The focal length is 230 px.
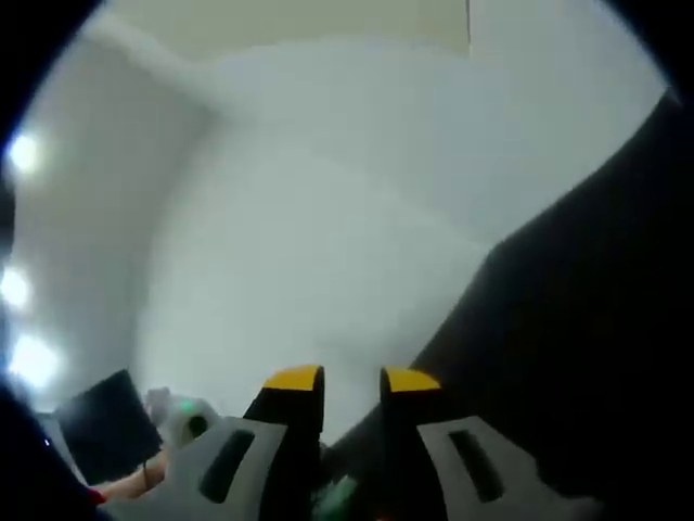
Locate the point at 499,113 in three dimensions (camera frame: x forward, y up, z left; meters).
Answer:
(0.156, 0.145, -0.148)

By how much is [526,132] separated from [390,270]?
0.511m

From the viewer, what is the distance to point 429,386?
0.277 feet

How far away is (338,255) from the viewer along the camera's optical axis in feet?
2.186

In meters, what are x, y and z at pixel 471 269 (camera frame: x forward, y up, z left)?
(0.568, -0.026, -0.332)

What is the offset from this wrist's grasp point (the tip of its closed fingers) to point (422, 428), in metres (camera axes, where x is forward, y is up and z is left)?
(-0.072, 0.002, -0.012)

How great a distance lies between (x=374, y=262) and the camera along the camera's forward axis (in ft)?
2.118

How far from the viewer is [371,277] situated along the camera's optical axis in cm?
64.0

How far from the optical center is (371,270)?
64.0 centimetres

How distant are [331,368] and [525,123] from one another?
28.83 inches

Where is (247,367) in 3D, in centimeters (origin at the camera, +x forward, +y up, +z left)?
(73.6, -40.4, 38.4)

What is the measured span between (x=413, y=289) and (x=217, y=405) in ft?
3.289

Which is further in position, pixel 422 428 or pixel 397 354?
pixel 397 354

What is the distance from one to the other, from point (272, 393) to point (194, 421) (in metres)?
0.206

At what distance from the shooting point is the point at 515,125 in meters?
0.152

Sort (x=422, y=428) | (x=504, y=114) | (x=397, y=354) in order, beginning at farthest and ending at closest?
(x=397, y=354) > (x=504, y=114) > (x=422, y=428)

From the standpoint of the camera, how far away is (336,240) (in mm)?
679

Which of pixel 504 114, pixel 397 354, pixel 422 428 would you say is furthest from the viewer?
pixel 397 354

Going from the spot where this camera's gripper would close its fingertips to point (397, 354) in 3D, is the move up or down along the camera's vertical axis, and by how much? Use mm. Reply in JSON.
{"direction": "down", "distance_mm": 215}

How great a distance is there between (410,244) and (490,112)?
1.513 feet

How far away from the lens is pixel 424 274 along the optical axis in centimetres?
60.5

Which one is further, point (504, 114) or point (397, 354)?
point (397, 354)

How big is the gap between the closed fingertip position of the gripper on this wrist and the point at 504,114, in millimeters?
243

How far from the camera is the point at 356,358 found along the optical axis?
64.1cm

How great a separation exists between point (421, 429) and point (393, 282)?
1.889 ft
